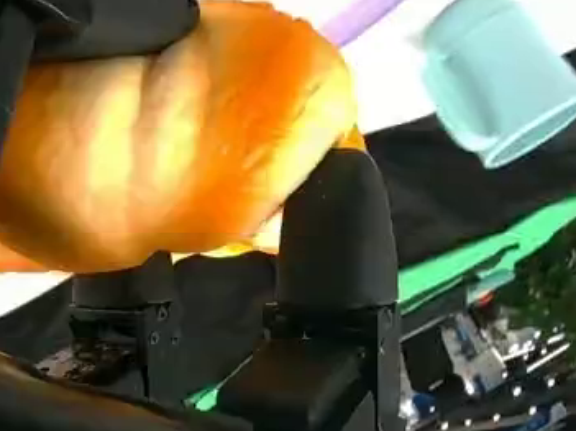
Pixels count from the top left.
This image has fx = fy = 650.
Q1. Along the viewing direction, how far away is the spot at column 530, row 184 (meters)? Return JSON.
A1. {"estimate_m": 0.912}

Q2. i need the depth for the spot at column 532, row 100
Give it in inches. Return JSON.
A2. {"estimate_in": 15.6}

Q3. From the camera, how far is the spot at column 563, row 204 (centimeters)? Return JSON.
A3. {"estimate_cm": 96.9}

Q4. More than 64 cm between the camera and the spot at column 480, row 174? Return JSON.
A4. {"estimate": true}

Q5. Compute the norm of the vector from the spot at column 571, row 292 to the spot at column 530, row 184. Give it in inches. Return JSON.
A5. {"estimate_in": 140.8}

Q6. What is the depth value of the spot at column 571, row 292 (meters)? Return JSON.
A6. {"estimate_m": 4.108}

